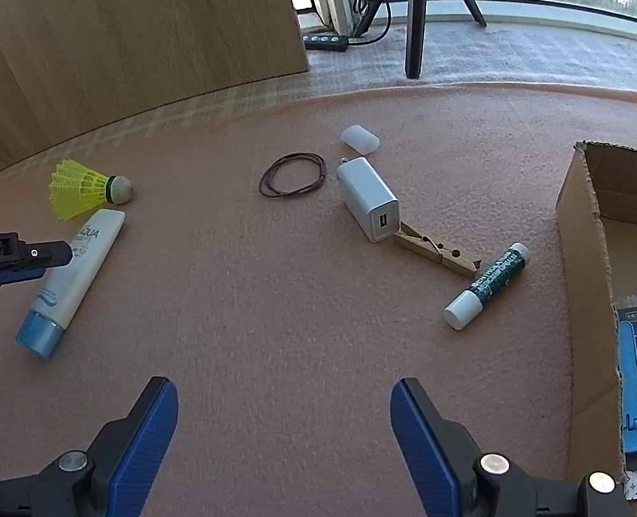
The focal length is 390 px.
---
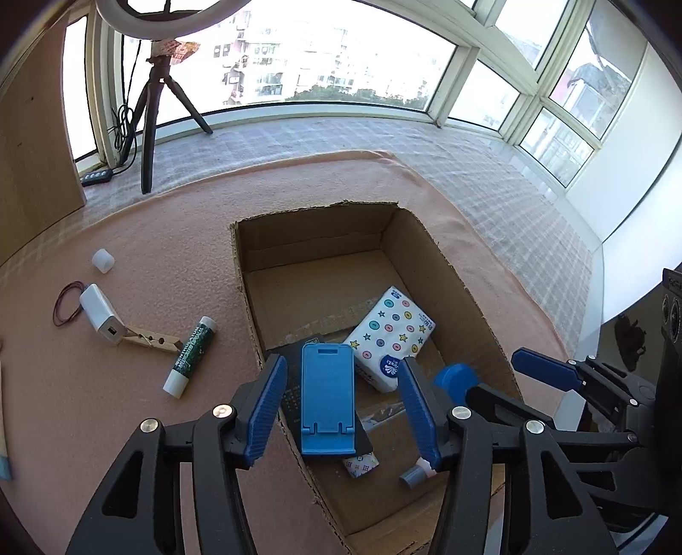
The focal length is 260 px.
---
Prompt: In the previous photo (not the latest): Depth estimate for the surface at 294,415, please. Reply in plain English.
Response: It's about 0.209 metres away.

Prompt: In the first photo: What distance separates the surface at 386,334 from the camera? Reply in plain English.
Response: It's roughly 0.228 metres from the lens.

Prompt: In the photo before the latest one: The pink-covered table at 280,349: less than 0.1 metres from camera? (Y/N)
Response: N.

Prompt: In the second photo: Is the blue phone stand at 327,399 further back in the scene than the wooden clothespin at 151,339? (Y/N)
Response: N.

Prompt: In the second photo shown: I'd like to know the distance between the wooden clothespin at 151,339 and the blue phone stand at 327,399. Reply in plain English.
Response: Best guess: 0.154 metres.

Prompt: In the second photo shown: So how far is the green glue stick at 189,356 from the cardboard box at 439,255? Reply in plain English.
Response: It comes to 0.227 metres.

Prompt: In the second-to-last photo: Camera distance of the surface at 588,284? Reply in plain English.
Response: 0.178 metres, roughly.

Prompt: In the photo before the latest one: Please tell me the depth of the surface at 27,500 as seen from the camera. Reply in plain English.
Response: 0.054 metres, roughly.

